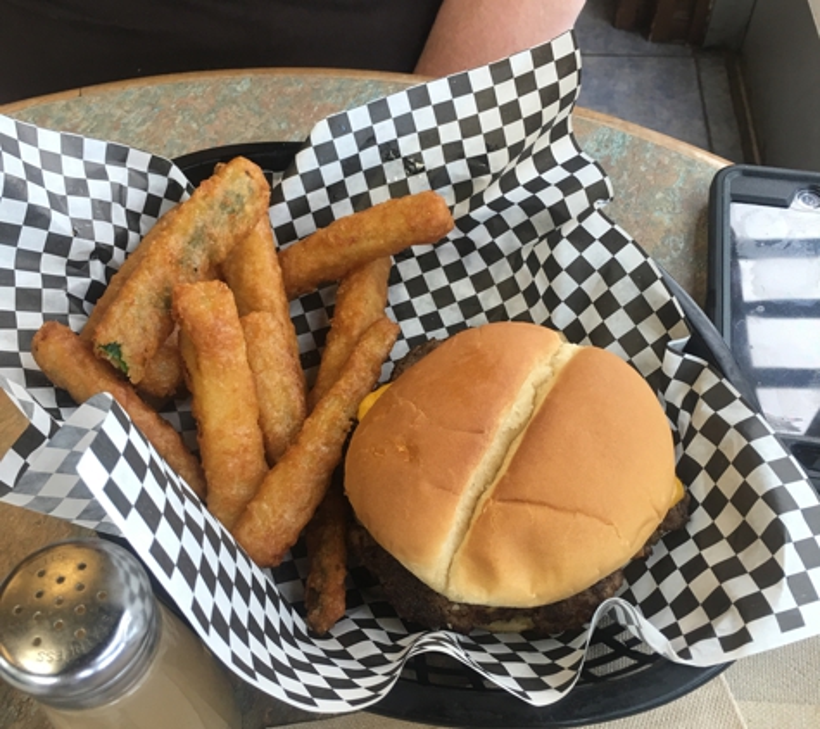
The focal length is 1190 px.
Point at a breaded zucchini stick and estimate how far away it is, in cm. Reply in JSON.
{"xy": [313, 455], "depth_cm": 38.8}
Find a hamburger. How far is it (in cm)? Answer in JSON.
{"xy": [511, 481], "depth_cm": 36.3}
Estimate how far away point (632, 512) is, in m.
0.360
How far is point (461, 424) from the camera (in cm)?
37.3
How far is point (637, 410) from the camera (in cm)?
37.3
